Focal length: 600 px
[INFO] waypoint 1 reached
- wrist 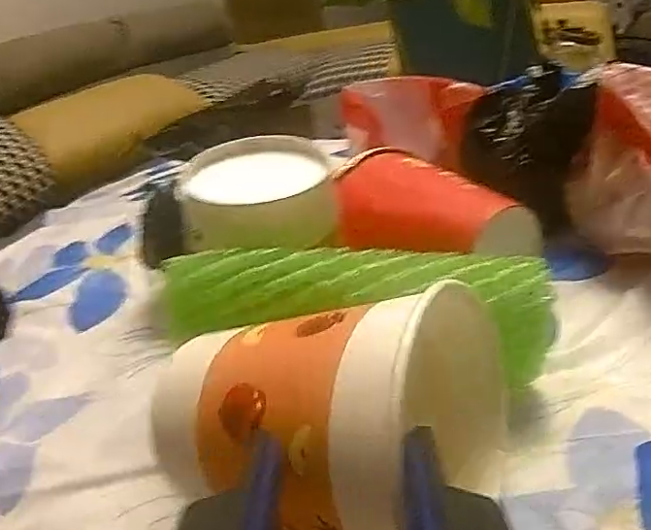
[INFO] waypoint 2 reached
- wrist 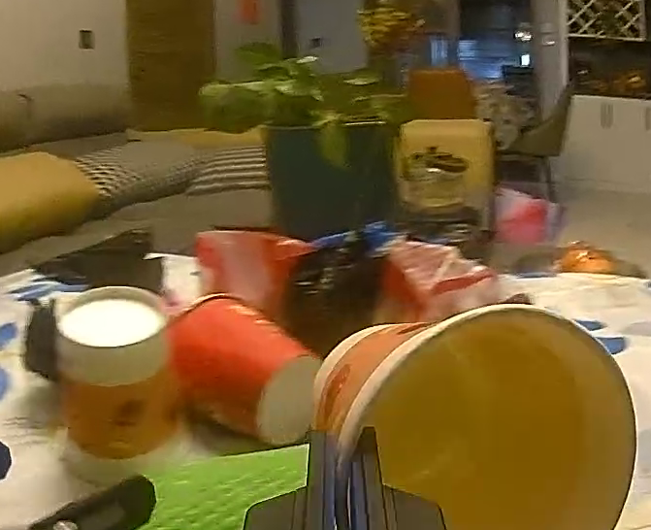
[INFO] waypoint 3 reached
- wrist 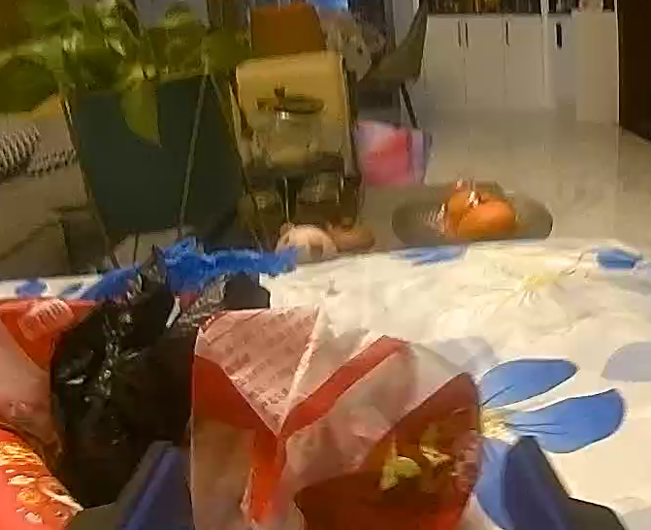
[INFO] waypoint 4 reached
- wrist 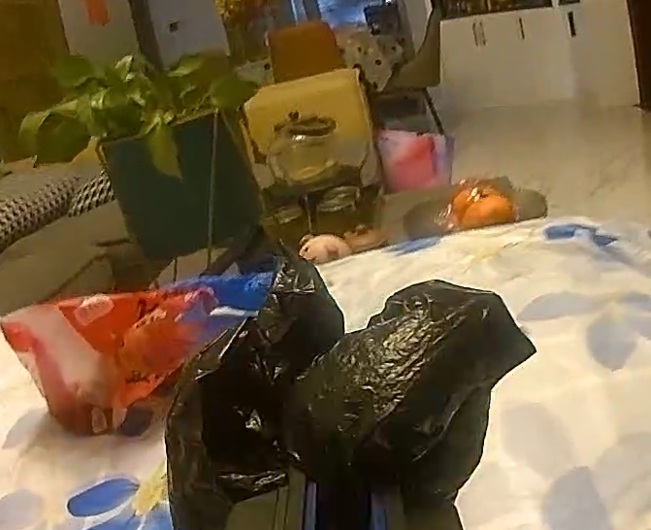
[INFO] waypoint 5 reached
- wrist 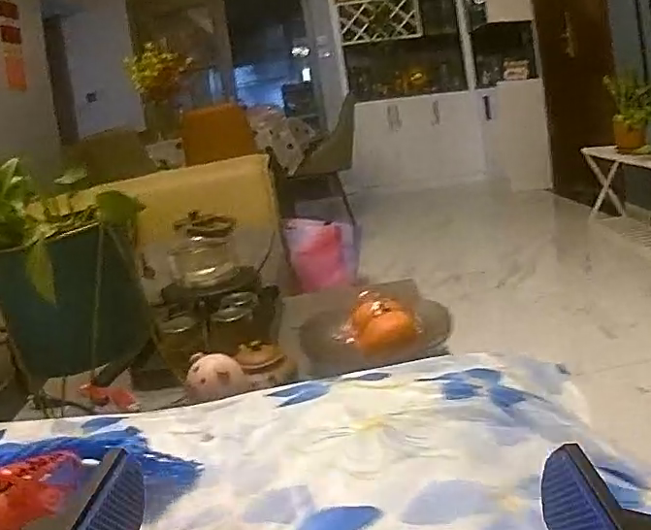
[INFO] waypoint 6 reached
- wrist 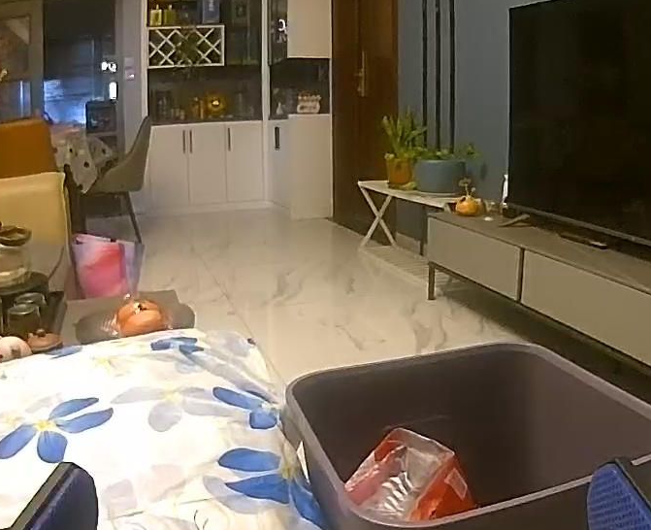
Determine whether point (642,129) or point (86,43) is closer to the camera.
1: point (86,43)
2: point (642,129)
2
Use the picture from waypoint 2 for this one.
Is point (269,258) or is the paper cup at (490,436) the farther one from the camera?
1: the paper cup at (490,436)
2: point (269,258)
2
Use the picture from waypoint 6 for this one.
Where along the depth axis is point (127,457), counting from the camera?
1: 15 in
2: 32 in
1
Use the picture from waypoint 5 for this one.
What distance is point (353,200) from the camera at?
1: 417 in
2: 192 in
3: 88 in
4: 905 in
2
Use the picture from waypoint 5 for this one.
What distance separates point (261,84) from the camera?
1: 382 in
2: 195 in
2
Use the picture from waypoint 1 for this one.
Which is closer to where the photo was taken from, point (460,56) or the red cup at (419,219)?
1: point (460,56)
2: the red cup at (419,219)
2
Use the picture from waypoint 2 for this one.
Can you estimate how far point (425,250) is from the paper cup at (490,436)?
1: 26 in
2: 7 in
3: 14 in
2
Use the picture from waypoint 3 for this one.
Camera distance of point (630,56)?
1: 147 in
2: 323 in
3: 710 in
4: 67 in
1
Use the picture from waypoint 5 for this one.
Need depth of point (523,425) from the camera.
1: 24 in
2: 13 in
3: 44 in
2
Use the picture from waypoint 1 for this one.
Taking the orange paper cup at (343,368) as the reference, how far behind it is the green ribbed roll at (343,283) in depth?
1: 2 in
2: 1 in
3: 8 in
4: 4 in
1
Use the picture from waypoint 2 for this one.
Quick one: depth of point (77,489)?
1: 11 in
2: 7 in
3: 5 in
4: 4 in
1
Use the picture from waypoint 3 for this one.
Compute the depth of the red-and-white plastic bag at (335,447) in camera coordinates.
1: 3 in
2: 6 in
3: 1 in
2
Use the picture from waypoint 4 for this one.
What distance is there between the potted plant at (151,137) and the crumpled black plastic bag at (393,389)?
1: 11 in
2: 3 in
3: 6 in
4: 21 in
4
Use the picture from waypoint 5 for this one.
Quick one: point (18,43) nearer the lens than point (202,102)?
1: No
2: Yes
2
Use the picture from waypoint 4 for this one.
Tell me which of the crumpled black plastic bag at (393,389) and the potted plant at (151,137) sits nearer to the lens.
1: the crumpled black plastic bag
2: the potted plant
1
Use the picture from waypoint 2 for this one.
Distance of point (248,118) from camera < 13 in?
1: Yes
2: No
2
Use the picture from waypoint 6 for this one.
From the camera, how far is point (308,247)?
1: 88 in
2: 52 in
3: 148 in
3
